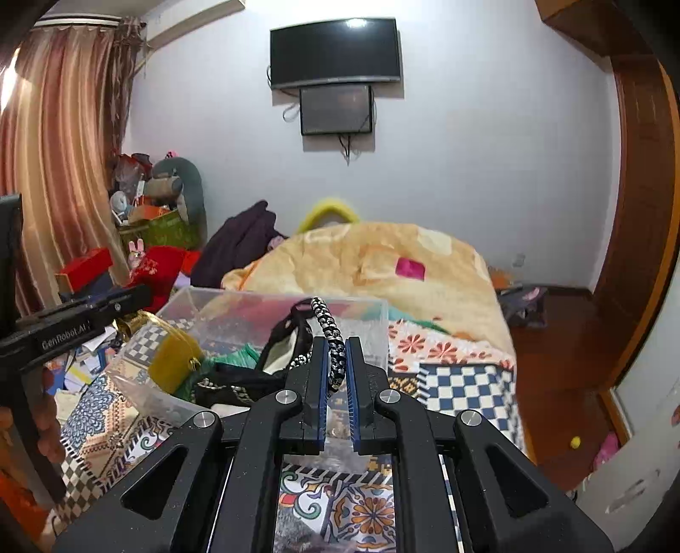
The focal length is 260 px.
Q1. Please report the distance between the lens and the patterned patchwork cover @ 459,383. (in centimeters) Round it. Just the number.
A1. 24

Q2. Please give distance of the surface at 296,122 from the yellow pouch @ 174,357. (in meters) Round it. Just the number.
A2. 1.49

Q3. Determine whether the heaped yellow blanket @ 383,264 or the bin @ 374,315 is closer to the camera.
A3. bin

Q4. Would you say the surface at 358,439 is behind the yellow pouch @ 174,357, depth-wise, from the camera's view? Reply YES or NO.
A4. NO

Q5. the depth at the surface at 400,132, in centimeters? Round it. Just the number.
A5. 125

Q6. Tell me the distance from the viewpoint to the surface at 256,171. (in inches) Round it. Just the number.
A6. 59

